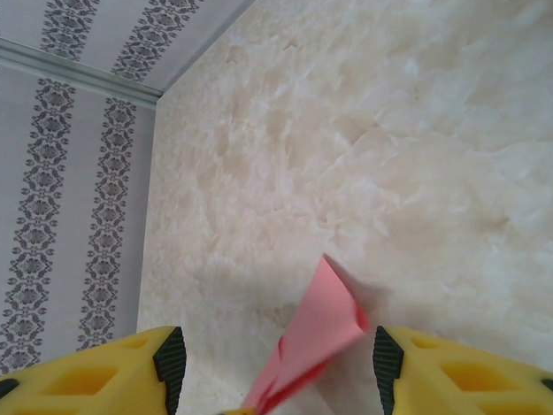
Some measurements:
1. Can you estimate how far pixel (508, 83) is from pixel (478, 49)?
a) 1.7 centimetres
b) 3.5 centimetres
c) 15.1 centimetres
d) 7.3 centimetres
b
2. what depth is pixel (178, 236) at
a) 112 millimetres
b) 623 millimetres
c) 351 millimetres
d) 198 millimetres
b
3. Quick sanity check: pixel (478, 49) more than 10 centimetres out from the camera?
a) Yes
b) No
a
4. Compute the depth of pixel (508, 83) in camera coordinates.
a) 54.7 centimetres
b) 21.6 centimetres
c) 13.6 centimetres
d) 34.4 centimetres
b
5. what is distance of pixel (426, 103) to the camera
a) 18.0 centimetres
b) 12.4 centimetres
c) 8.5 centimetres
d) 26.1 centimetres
d
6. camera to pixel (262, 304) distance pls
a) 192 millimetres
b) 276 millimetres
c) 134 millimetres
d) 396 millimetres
d
